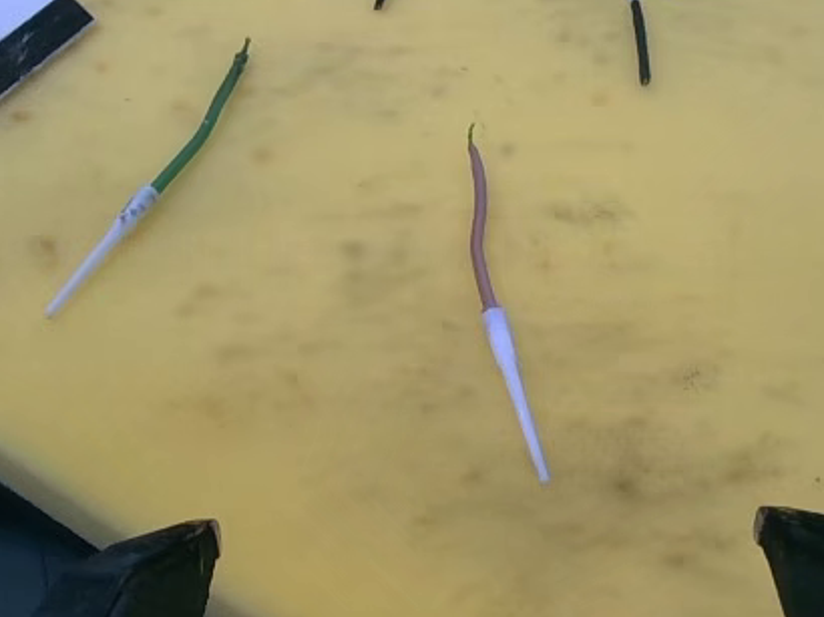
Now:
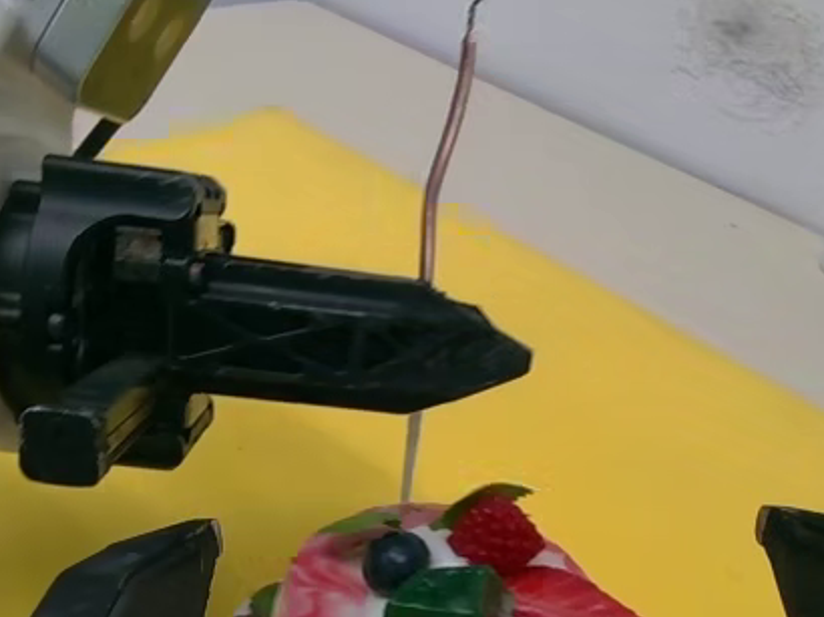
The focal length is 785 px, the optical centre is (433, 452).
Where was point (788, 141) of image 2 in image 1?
out of view
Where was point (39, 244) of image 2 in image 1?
out of view
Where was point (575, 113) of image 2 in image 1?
out of view
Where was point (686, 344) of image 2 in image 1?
out of view
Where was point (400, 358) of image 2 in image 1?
out of view
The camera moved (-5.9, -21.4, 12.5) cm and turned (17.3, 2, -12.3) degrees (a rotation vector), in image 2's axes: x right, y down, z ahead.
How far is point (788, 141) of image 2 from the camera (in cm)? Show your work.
Match in image 1: out of view, so can't triangulate
Depth ≈ 62.2 cm
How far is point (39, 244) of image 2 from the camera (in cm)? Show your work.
Match in image 1: out of view, so can't triangulate
Depth ≈ 14.0 cm
